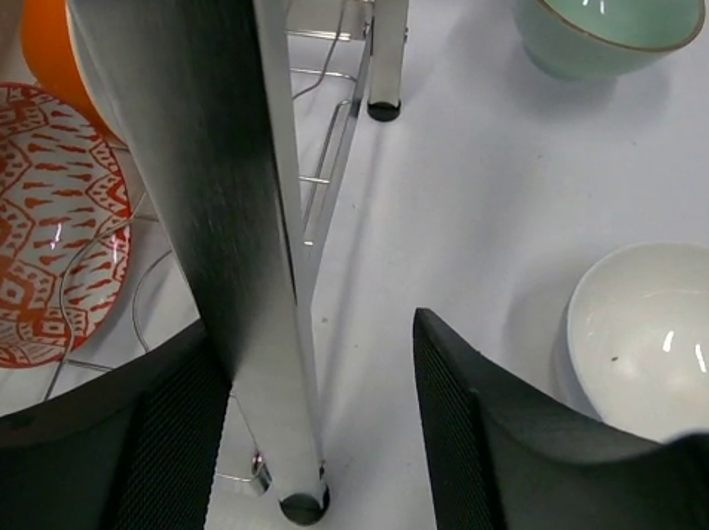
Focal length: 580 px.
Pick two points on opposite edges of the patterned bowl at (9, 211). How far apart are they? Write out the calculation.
True span ≈ 11.8 cm
Edges: (11, 83), (11, 367)
Apparent span = 367 - 83 = 284 px
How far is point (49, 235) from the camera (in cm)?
29.2
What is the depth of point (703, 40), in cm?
45.8
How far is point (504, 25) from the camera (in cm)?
46.4
